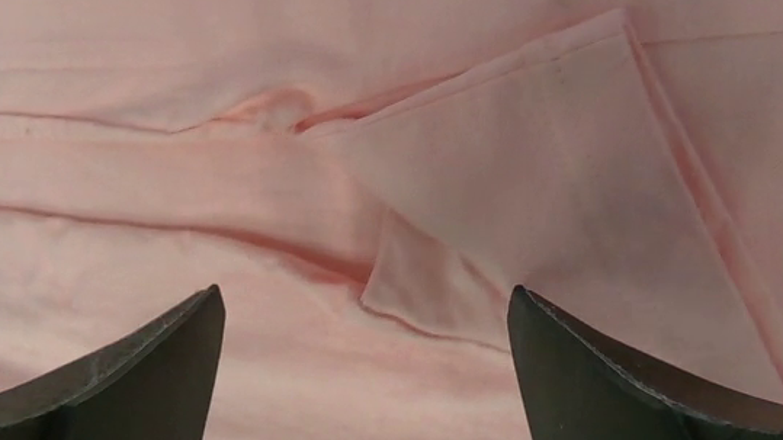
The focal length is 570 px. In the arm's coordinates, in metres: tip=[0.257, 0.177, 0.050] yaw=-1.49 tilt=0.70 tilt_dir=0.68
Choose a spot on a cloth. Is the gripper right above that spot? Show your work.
Cloth: pixel (366, 105)
Spot straight below the gripper: (418, 256)
Error right in the picture ≈ -0.018 m
Error up in the picture ≈ 0.048 m
Picture right, in the arm's axes = (cos(yaw), sin(yaw)) = (cos(-1.49), sin(-1.49)) = (0.081, -0.997)
Picture up, in the arm's axes = (-sin(yaw), cos(yaw)) = (0.997, 0.081)
Move = error right × picture right + error up × picture up = -0.018 × (0.081, -0.997) + 0.048 × (0.997, 0.081) = (0.046, 0.022) m
Target = tip + move = (0.257, 0.177) + (0.046, 0.022) = (0.303, 0.199) m
Distance to move = √(0.046² + 0.022²) = 0.051 m
Lined up (within 0.02 m)? 0.051 ≥ 0.02, so no
